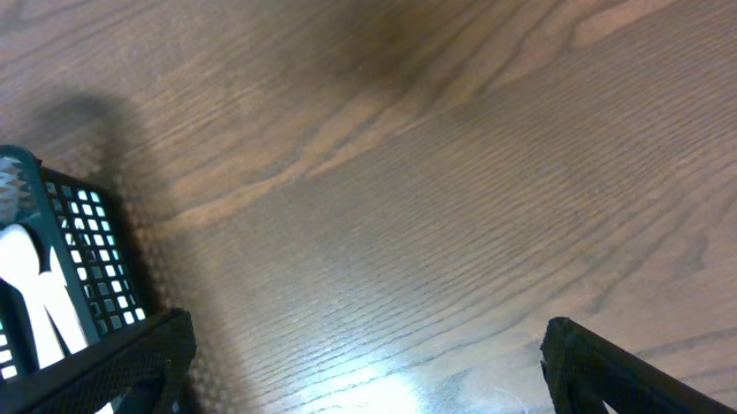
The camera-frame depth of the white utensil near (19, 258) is 11.8 inches.
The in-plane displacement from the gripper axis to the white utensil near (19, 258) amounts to 11.1 inches to the left and 3.6 inches down.
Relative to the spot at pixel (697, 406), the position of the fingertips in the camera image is higher.
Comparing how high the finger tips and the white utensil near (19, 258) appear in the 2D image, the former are lower.
